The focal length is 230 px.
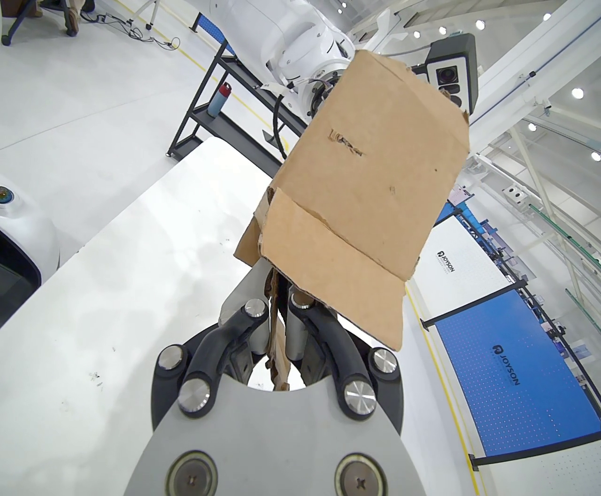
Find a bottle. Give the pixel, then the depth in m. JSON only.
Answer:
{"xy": [220, 99], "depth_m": 1.261}

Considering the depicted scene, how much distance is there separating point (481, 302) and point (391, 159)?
10.401 ft

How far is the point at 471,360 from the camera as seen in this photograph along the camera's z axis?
2.187 m

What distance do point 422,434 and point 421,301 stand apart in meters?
1.754

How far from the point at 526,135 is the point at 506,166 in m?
0.751

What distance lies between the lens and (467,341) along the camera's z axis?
229.9cm

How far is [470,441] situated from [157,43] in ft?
15.197

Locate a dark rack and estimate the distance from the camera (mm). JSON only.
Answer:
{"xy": [211, 126], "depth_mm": 1210}

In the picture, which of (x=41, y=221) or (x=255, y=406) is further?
(x=41, y=221)

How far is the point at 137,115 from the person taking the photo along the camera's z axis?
128.5 cm

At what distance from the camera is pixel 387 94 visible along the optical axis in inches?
4.52

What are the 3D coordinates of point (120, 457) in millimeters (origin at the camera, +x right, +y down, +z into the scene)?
(-145, 187, 189)

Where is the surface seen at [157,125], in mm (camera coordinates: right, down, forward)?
(-778, -718, 1352)

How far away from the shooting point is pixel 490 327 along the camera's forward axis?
2199mm

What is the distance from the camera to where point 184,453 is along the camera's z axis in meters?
0.052

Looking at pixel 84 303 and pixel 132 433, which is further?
pixel 84 303

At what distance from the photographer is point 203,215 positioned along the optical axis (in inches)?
16.24

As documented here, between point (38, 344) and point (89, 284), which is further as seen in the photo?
point (89, 284)

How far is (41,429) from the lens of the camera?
6.51 inches
